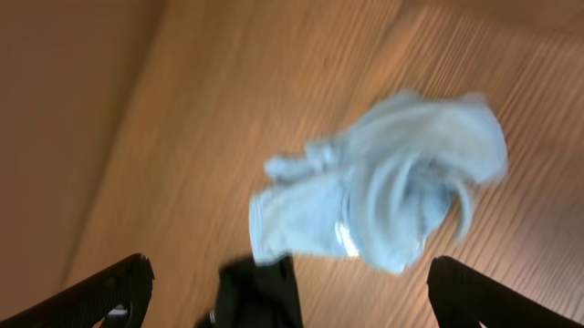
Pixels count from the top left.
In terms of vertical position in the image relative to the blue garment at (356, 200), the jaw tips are further down.
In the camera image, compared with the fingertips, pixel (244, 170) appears higher.
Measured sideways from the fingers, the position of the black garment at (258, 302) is 45mm left.
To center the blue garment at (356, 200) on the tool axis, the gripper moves 78mm right and 118mm down.
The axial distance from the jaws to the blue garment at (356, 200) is 232mm.
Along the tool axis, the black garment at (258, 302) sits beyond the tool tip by 228mm.
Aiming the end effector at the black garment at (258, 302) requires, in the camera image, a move down.
